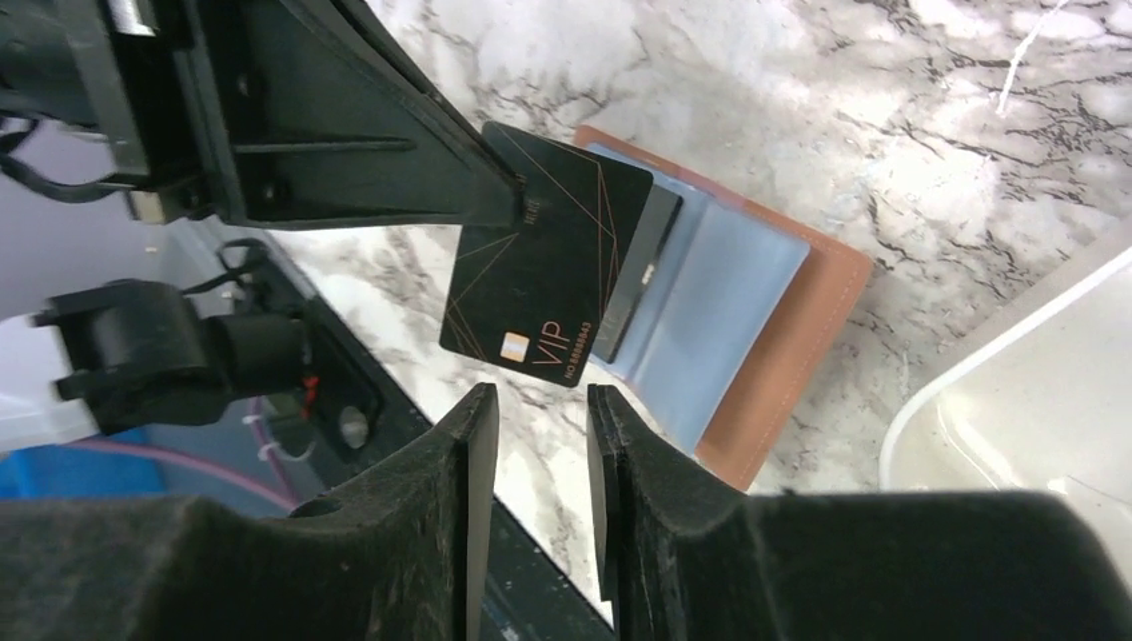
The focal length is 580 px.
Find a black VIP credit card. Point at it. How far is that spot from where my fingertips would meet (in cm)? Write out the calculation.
Where the fingertips would meet: pixel (543, 396), depth ≈ 14.9 cm
Black VIP credit card: pixel (535, 270), depth ≈ 19.2 cm
Ahead = object depth − fingertip depth = 19.2 − 14.9 = 4.3 cm
Right of the fingertips ≈ -0.5 cm
Down from the fingertips ≈ -3.6 cm
Total distance = √(ahead² + right² + down²) = √(4.3² + (-0.5)² + (-3.6)²) = 5.6 cm
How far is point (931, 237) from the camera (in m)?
0.21
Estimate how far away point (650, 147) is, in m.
0.27
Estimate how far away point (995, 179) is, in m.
0.20
